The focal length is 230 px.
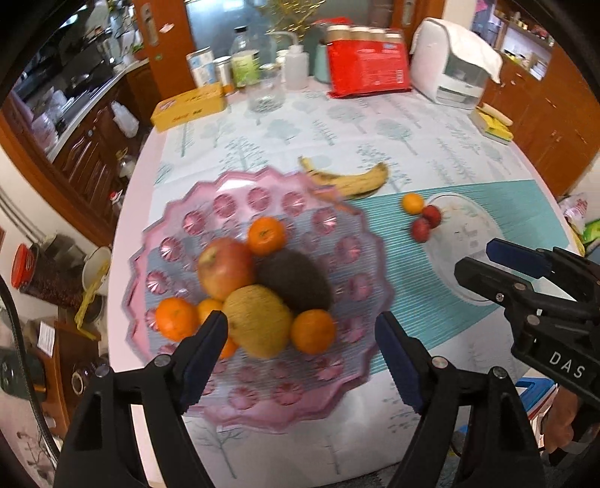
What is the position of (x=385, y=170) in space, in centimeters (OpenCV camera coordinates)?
(13.6, -13.1, 32.6)

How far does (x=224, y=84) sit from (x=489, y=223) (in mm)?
699

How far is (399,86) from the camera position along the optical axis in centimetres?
48.9

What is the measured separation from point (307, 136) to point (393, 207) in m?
0.213

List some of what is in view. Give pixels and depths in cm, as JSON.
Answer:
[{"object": "apple", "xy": [225, 268], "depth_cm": 21.9}, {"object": "pink scalloped fruit bowl", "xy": [263, 199], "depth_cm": 27.6}, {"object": "dark avocado", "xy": [296, 280], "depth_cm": 21.8}, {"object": "yellow-green round fruit", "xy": [259, 319], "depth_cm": 18.4}]

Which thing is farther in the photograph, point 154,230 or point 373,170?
point 373,170

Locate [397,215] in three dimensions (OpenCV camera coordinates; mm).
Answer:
(147, -58, 319)

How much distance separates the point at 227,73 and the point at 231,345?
0.625 metres

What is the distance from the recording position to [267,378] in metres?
0.202

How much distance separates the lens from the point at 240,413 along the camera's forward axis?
16.1cm

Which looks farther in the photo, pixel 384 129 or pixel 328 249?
pixel 384 129

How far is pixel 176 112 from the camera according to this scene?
0.418m

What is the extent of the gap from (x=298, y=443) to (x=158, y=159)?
21.25 inches

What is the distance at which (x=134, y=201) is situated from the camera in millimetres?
341

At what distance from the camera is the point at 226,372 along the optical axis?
0.670 feet

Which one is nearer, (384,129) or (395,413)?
(395,413)

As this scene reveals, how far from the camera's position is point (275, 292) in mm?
217

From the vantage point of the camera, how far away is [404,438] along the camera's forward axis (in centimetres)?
18.6
